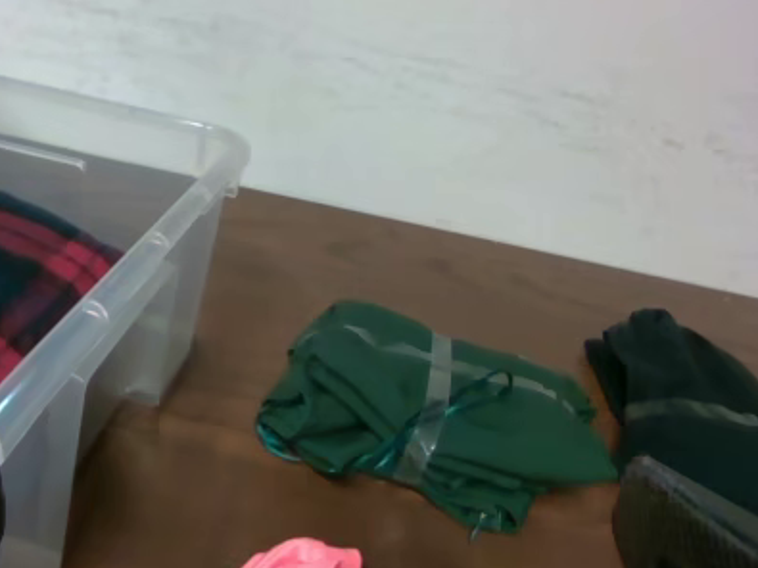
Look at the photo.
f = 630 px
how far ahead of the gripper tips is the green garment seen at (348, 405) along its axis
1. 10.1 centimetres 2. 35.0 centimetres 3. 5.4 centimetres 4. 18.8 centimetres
4
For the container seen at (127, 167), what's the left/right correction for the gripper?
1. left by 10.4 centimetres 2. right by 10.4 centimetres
1
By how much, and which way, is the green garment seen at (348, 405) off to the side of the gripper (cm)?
Right by 2.0 centimetres
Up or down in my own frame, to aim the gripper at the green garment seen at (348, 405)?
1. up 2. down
2
